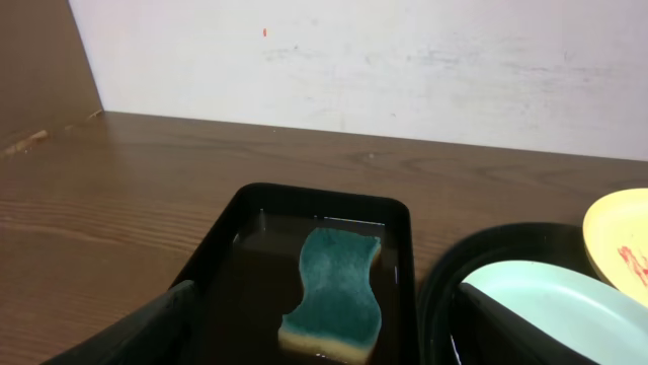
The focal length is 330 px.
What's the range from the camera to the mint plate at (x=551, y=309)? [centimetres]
29.0 cm
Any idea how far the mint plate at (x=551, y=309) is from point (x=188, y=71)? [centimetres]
62.4 cm
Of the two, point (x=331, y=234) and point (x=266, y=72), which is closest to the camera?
Point (x=331, y=234)
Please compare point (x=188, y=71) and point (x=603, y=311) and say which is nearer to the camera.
Point (x=603, y=311)
